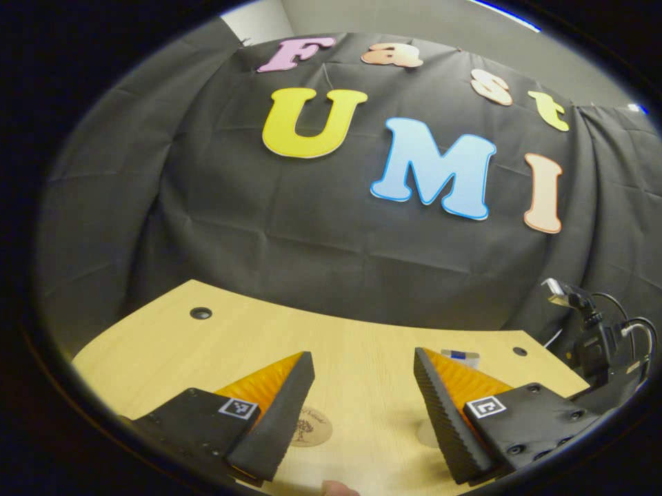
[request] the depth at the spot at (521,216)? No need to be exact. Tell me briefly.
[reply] Looks like 61 cm.
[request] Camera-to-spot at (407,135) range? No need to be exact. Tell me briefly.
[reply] Somewhere near 65 cm.
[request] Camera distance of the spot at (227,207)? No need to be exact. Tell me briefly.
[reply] I'd say 76 cm.
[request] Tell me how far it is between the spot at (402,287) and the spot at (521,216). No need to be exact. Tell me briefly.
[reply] Best guess: 58 cm.
